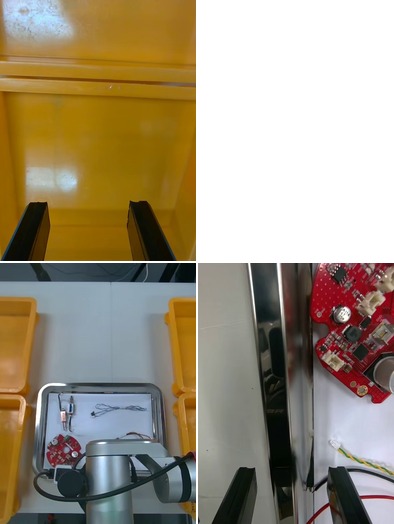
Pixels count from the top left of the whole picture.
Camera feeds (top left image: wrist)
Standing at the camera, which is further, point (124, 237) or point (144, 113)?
point (124, 237)

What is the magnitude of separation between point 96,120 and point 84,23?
0.135 m

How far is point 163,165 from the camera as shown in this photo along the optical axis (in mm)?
320

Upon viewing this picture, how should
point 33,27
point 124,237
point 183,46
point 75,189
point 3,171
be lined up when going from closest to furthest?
point 33,27 < point 183,46 < point 3,171 < point 75,189 < point 124,237

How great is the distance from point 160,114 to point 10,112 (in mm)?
230

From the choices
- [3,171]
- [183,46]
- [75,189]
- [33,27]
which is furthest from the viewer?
[75,189]

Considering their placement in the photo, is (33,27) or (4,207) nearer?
(33,27)

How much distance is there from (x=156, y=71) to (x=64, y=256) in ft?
1.056

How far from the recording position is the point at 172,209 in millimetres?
359

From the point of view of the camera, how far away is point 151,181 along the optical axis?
0.330m

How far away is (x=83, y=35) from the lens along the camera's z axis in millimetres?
233

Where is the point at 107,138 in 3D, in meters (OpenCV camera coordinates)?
(0.016, 0.012, 0.292)

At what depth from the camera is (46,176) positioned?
31.1cm

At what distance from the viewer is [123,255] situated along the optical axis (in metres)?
0.317

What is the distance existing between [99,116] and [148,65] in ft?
0.327

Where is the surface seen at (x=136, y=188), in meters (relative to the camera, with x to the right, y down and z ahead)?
(0.069, 0.104, 0.333)

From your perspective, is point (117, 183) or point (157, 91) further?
point (117, 183)

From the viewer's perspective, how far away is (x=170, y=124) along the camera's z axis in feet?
0.955

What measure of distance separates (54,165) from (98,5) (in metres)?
0.246

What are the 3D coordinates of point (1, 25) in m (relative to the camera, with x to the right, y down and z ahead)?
(-0.126, -0.137, 0.221)

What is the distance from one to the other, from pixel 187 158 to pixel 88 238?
230mm

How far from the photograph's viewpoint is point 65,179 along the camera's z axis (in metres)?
0.316

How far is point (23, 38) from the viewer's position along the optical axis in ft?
0.752
